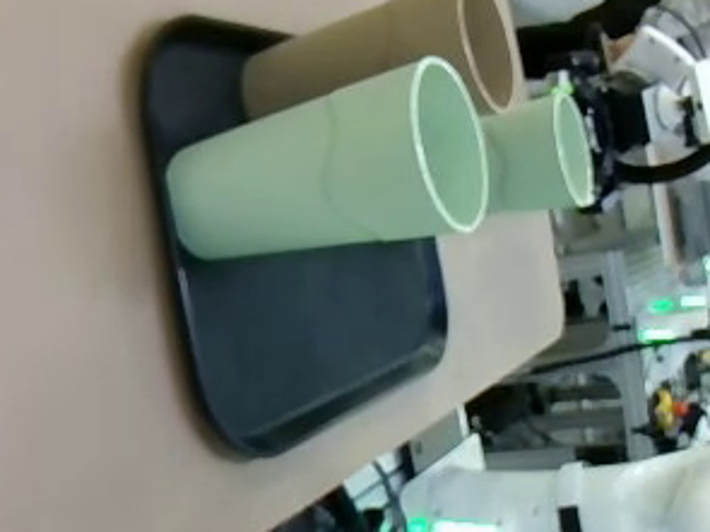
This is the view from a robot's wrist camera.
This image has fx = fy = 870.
Prompt: What distance separates pixel column 138, row 138 from pixel column 152, row 63 (cm)? Just the number.
Response: 4.3

Prompt: distance from camera to pixel column 456, row 475 (cm)? Just the number.
Response: 101.8

Prompt: i need the depth for pixel column 138, row 138
Measure in cm. Just the number.
Response: 46.3

Prompt: Pixel column 458, row 333 is how far from the camera (cm)? Just the number.
Response: 79.5

Prompt: Determine the distance from pixel column 634, row 424 to pixel column 456, row 475. Measure in cm. Just the number.
Response: 139.0

